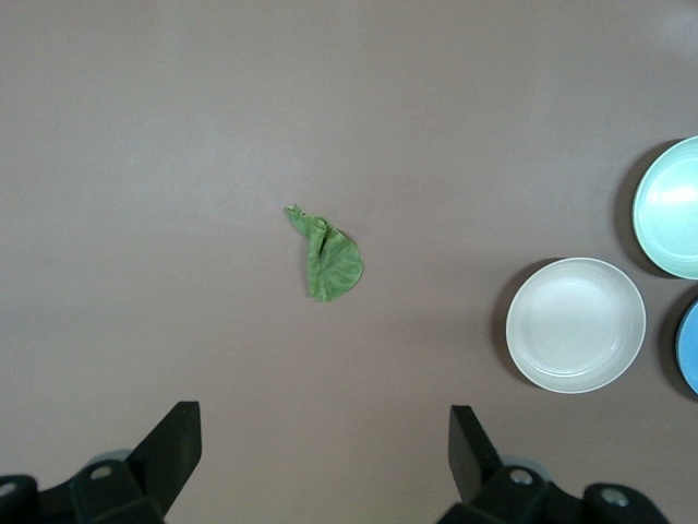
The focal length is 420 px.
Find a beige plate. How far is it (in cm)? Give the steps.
Position in the image: (577, 323)
Edges: (506, 325), (646, 325)
Size in pixels = 646 - 506 = 140 px
Physical size ≈ 19.8 cm
Distance = focal length × physical size / size in pixels = 420 × 19.8 / 140 = 59.4 cm
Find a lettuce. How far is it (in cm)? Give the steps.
Position in the image: (328, 260)
Edges: (306, 255), (353, 241)
Size in pixels = √((353 - 306)² + (255 - 241)²) = 49 px
Physical size ≈ 7.0 cm
Distance = focal length × physical size / size in pixels = 420 × 7.0 / 49 = 60.0 cm
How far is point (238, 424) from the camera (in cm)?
64.4
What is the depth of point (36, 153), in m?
0.599
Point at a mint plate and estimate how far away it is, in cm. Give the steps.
Position in the image: (671, 207)
Edges: (665, 151), (665, 271)
Size in pixels = 271 - 151 = 120 px
Physical size ≈ 16.4 cm
Distance = focal length × physical size / size in pixels = 420 × 16.4 / 120 = 57.4 cm
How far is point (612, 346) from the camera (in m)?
0.613
